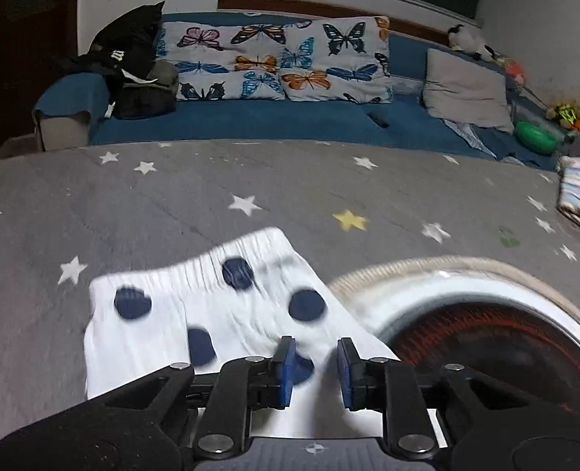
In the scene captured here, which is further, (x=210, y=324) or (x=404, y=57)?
(x=404, y=57)

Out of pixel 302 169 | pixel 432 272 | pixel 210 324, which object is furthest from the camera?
pixel 302 169

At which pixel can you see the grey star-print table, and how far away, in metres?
(268, 178), 0.301 metres

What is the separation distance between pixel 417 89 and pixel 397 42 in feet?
0.993

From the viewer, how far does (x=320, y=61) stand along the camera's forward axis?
1506 mm

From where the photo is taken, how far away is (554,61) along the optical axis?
5.059 ft

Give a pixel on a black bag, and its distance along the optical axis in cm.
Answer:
(129, 57), 111.6 cm

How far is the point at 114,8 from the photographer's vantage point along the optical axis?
133.9 centimetres

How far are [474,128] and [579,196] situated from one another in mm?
1467

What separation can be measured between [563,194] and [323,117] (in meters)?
1.086

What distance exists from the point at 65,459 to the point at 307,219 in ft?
0.757

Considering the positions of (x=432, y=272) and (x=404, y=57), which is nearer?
(x=432, y=272)

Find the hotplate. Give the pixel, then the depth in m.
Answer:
(507, 348), 0.187 m

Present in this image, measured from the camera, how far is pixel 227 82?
1.366m

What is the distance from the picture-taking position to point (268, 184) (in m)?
0.293

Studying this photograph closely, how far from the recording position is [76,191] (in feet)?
0.851

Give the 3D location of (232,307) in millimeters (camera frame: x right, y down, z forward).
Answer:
(-29, 36, 168)

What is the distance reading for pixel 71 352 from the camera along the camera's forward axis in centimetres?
15.2

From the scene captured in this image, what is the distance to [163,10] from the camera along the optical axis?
1.429 m

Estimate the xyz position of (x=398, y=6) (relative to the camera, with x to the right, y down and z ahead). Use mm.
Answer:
(739, -1687, 2015)
